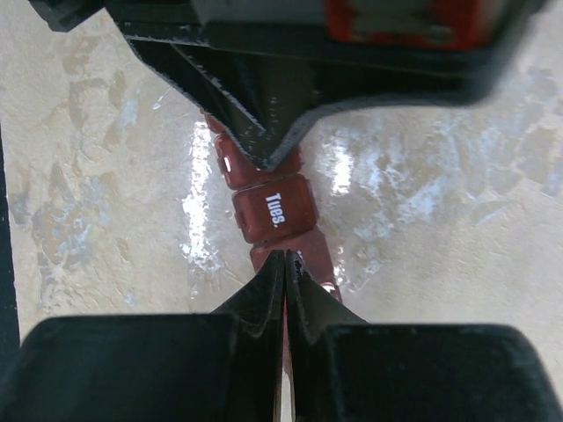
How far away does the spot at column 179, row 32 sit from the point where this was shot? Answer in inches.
3.1 in
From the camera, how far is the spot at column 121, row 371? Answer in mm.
31 mm
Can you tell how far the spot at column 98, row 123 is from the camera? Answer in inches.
7.4 in
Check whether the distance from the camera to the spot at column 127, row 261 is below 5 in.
No
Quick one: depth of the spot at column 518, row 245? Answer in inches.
7.7 in
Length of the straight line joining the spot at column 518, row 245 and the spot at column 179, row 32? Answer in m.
0.204 m
